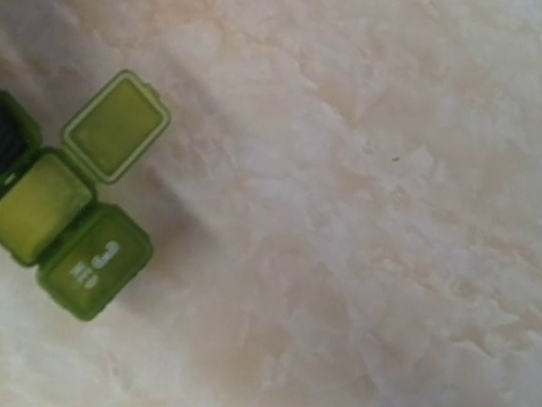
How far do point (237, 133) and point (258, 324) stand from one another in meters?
0.094

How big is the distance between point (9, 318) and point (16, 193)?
67 millimetres

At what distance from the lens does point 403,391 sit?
0.899 feet

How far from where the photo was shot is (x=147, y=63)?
0.294m

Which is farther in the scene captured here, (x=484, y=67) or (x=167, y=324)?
(x=484, y=67)

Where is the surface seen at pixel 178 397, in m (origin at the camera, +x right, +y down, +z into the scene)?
(-0.040, 0.083, 0.247)

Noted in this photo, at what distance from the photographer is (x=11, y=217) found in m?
0.201

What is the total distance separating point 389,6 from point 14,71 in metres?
0.222

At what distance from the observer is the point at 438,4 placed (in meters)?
0.362

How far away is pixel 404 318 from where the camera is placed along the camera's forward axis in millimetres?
286

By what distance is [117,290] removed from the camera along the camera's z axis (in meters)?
0.215

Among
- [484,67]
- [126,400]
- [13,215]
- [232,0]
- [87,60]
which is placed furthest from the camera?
[484,67]

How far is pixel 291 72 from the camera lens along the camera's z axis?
314 millimetres

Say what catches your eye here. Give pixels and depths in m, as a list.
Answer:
- pillbox (43,213): 0.204 m

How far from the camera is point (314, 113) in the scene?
1.017 ft

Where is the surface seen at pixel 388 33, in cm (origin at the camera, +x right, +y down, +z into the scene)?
(7.1, -10.2, 34.2)

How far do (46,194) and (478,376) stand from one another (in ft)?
0.733

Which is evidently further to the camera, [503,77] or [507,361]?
[503,77]
